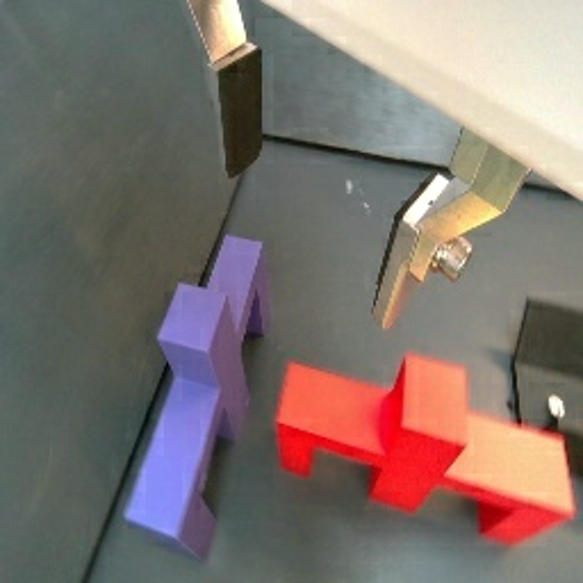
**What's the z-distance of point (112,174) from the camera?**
I'd say 11.4 inches.

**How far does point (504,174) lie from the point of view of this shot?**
It's roughly 3.5 inches from the lens.

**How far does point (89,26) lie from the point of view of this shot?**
The depth is 11.8 inches.

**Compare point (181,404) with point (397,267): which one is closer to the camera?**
The closer one is point (397,267).

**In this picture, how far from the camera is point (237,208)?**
I'd estimate 15.2 inches.

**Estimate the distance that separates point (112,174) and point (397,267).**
It comes to 10.0 inches.

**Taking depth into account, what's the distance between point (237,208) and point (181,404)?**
I'd say 8.3 inches.

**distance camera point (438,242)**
Roughly 4.2 inches from the viewpoint.

